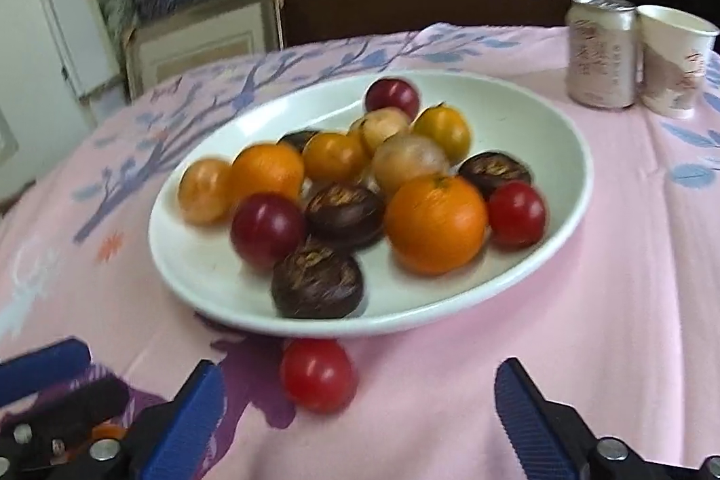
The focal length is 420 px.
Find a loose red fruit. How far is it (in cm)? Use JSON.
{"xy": [318, 374], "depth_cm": 14.8}
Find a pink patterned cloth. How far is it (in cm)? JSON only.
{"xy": [698, 301], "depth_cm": 14.7}
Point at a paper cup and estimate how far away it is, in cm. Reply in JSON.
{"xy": [676, 60], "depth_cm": 22.8}
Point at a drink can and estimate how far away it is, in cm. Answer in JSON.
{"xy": [603, 53], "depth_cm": 26.0}
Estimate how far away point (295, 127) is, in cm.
31.9
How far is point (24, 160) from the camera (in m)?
0.983
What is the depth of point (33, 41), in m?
0.904
